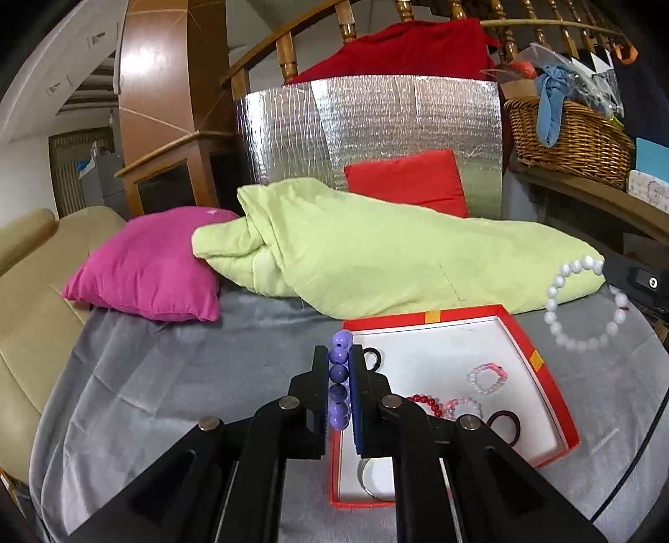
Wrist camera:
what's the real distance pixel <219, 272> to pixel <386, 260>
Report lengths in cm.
About 29.9 cm.
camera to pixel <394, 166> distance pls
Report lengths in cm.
About 80.7 cm.
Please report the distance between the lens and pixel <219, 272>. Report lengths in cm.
About 44.5 cm.
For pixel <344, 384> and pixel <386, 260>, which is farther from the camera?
Pixel <386, 260>.
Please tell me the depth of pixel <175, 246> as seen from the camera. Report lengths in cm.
About 44.9 cm.
